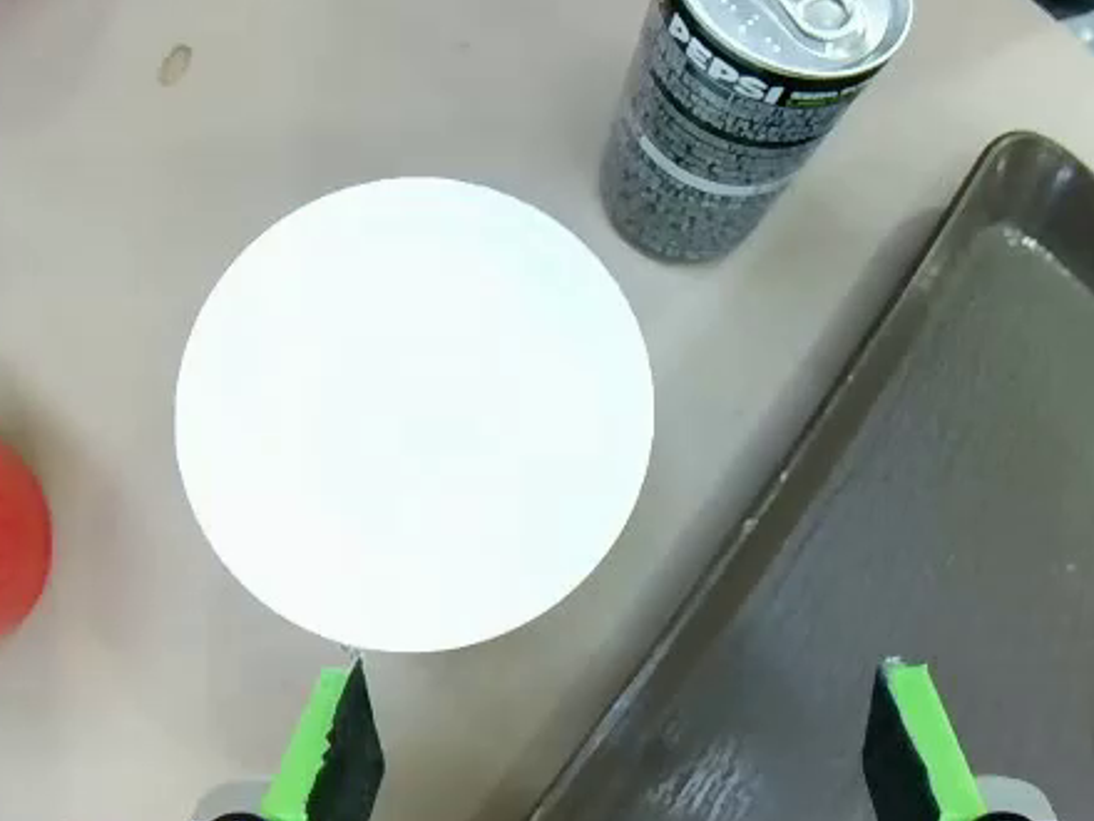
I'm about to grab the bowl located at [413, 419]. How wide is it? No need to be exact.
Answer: To grasp the bowl located at [413, 419], the gripper must open about 113 millimetres.
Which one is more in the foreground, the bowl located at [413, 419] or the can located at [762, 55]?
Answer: Of the bowl located at [413, 419] and the can located at [762, 55], the camera is closer to the can.
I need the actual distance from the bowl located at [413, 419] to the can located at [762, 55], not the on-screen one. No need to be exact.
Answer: The straight-line distance between the bowl located at [413, 419] and the can located at [762, 55] is 115 millimetres.
